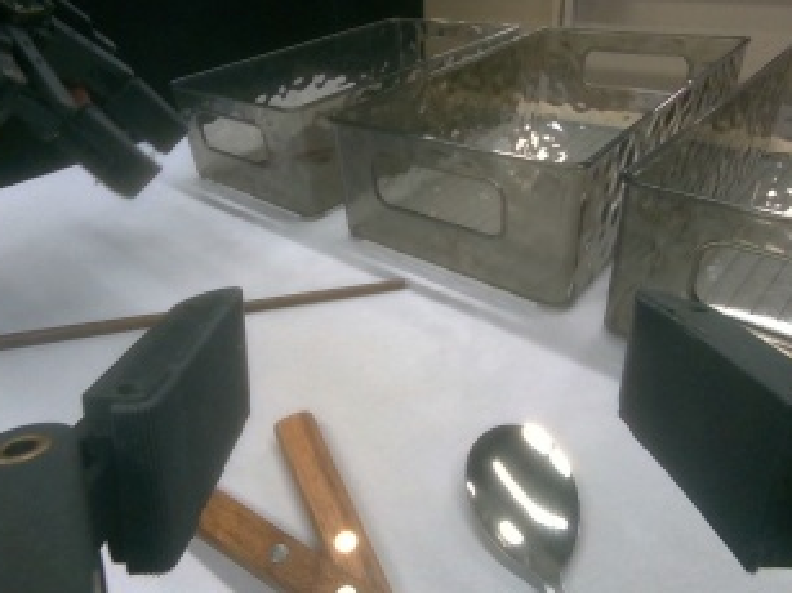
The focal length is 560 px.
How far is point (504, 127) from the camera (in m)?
0.480
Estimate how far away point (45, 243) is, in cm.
38.9
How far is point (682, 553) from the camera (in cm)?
17.4
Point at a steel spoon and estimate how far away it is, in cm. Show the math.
Position in the image: (522, 488)
Edge pixels: (479, 523), (577, 490)
Apparent span = sqrt((577 - 479)^2 + (523 - 490)^2) = 103 px
True span ≈ 3.5 cm
Distance = focal length * true span / apparent span = 560 * 3.5 / 103 = 19.0 cm
